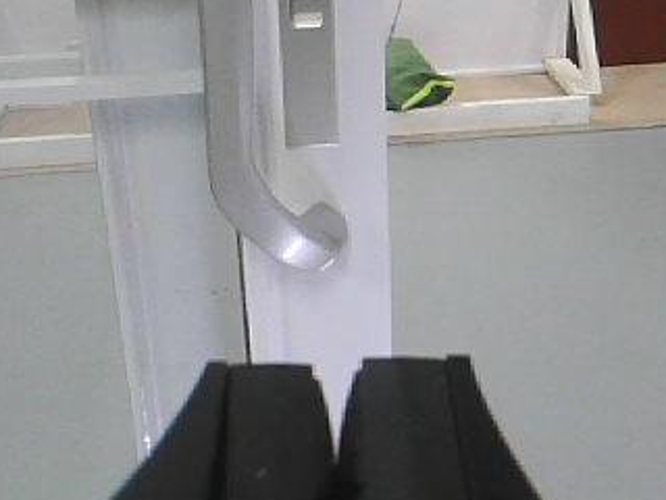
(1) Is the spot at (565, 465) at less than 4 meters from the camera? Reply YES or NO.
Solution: YES
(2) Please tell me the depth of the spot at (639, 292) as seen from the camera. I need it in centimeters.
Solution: around 203.6 centimeters
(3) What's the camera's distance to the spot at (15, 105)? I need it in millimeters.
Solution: around 515 millimeters
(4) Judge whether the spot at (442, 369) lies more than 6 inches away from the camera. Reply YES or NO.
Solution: NO
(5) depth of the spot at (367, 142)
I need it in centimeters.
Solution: around 53.0 centimeters
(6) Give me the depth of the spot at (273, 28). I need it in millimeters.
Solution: around 502 millimeters
